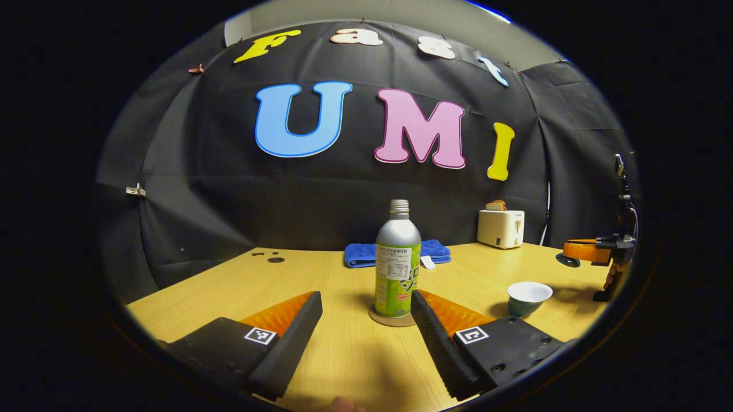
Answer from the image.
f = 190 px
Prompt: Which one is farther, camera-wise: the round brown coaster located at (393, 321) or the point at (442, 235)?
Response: The point at (442, 235)

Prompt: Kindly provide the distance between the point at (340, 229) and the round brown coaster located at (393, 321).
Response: Approximately 42.1cm

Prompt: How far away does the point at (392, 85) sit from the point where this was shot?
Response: Approximately 50.8cm

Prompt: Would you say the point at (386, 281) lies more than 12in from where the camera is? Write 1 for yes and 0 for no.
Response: 0

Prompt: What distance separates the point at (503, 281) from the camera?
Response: Approximately 31.3cm

